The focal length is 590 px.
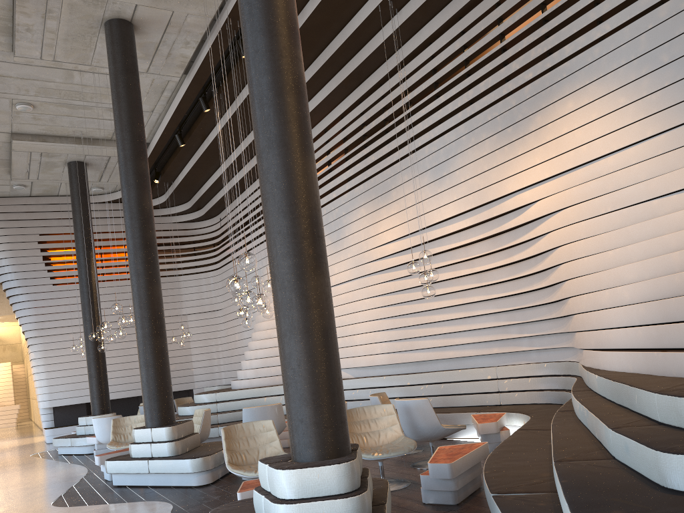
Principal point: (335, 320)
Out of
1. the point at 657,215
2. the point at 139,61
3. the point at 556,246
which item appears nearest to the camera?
the point at 657,215

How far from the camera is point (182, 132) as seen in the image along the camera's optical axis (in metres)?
11.7

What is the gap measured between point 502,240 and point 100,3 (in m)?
5.75

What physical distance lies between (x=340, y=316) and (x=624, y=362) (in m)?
5.86

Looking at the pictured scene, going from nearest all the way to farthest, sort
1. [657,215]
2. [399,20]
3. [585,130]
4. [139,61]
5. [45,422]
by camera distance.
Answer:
[657,215]
[585,130]
[399,20]
[139,61]
[45,422]

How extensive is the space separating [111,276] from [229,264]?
319cm

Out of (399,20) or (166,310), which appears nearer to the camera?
(399,20)

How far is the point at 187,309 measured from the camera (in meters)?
15.6

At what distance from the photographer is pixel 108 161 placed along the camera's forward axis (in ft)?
41.3

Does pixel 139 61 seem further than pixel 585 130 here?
Yes

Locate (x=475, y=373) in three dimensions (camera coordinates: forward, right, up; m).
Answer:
(8.19, 1.96, -0.74)

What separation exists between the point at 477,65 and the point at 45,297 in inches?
476

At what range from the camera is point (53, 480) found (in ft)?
28.5

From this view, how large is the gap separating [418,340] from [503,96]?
3.58 m

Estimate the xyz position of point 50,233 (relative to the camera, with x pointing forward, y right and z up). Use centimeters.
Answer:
(1477, -714, 218)

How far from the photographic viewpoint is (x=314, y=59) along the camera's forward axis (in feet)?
29.1

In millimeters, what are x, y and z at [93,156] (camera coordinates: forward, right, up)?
(12183, -4992, 3384)

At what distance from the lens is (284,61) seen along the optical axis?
144 inches

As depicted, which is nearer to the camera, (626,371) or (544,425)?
(626,371)

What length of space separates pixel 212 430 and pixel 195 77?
5732mm

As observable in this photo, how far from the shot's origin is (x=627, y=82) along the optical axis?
5.29 m

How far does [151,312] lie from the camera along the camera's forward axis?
7435 millimetres

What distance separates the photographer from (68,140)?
1140cm
